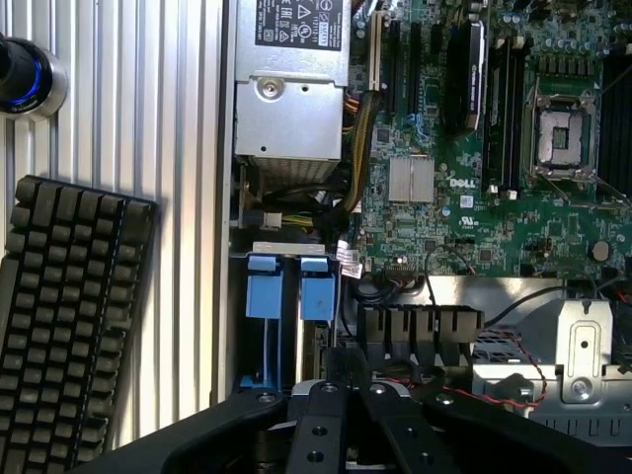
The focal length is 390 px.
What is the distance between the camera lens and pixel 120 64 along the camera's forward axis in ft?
1.267

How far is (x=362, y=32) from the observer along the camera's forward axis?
0.370 m

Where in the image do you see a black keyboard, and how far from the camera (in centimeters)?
(69, 316), 35.7 centimeters

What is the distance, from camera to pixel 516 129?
15.05 inches

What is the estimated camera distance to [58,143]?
38.4cm

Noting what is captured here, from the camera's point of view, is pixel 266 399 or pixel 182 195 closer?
pixel 266 399

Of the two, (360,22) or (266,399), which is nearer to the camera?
(266,399)

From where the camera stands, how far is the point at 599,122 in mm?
397

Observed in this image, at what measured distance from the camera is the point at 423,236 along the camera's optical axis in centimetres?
39.0

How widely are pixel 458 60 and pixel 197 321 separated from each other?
35.1 cm

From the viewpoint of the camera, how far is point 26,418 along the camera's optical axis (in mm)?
361

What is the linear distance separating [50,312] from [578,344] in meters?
0.465

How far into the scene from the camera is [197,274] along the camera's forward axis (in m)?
0.397

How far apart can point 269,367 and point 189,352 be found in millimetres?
158

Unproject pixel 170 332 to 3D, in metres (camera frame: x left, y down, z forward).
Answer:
(0.150, 0.094, 0.399)

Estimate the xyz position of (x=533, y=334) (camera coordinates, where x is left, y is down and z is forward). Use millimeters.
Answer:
(-196, 83, 346)

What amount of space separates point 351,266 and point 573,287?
0.731 feet

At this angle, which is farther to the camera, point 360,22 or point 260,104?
point 360,22
